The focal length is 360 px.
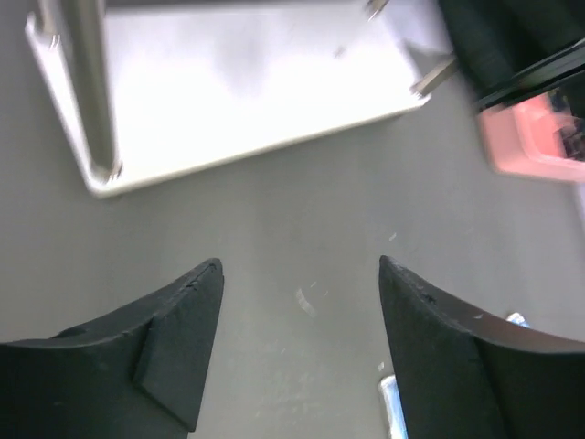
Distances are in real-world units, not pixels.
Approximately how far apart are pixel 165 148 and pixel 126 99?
6.9 centimetres

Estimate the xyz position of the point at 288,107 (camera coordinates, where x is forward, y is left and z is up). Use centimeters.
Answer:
(46.7, 1.2, 14.8)

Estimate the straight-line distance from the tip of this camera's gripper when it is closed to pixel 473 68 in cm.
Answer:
14.4

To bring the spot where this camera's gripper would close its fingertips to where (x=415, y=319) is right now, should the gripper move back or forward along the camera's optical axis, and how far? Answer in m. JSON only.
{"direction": "back", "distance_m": 0.050}

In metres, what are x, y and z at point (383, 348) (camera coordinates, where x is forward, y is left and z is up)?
(0.486, -0.118, -0.176)

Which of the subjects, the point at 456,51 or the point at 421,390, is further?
the point at 456,51

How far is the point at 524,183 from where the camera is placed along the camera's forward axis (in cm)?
72.8

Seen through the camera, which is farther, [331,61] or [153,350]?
[331,61]

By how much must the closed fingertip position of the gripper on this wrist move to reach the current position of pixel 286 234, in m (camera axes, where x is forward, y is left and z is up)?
(0.333, 0.015, 0.000)

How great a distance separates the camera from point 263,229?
47.1cm

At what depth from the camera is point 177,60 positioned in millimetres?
425

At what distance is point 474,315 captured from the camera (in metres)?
0.086

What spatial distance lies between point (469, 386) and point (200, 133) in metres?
0.392

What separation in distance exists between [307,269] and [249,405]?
6.97 inches

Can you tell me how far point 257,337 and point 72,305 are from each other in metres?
0.200

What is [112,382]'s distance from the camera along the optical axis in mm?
63

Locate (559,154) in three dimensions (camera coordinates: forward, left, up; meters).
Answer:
(0.705, -0.525, 0.132)

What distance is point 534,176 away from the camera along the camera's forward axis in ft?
2.392

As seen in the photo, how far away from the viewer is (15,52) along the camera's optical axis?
417 mm

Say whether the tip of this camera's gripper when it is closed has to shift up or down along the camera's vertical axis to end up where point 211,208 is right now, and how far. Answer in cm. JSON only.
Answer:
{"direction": "up", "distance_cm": 3.5}

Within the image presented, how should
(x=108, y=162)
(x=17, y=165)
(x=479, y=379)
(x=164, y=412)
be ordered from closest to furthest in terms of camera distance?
(x=479, y=379) < (x=164, y=412) < (x=108, y=162) < (x=17, y=165)

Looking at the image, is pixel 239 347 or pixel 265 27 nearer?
pixel 239 347

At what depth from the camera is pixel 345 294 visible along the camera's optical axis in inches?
19.26

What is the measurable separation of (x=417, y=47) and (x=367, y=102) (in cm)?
27.3

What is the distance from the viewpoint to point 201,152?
1.315 ft

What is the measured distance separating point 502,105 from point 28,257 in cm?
43.2

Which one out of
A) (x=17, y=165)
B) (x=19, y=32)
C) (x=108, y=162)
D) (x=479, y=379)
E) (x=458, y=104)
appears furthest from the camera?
(x=458, y=104)
